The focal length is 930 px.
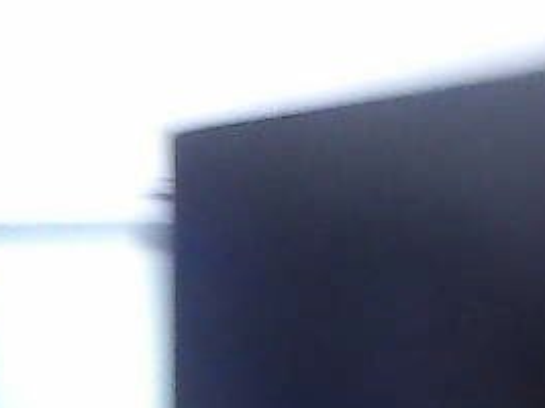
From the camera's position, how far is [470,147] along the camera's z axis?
36.6 cm

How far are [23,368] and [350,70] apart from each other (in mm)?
396

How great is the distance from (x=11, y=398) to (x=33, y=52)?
0.30m

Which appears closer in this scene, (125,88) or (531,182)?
(531,182)

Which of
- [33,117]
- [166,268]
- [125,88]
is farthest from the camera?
[33,117]

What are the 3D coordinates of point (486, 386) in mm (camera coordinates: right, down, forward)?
(83, 71, 356)

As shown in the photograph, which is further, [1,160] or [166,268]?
[1,160]

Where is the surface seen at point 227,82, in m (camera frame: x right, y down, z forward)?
(-0.031, -0.083, 0.645)

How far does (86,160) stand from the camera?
748 millimetres

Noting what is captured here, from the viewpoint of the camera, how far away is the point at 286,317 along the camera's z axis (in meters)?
0.43

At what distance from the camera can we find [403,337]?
38.4cm

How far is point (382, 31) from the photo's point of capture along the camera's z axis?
56.1 centimetres

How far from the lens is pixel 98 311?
0.71 metres

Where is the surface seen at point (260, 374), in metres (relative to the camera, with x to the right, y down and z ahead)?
(-0.006, 0.082, 0.443)

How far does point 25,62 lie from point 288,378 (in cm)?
48.1

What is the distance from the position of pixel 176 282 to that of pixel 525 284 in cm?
20.4

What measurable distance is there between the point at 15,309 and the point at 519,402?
1.774ft

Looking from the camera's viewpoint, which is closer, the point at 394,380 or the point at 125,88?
the point at 394,380

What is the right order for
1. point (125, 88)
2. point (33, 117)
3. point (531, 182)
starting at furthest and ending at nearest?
point (33, 117), point (125, 88), point (531, 182)

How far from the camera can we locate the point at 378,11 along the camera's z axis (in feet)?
1.85

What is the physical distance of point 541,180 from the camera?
0.34 metres

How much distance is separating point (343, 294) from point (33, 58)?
0.48 metres

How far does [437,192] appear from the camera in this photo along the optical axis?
375 mm
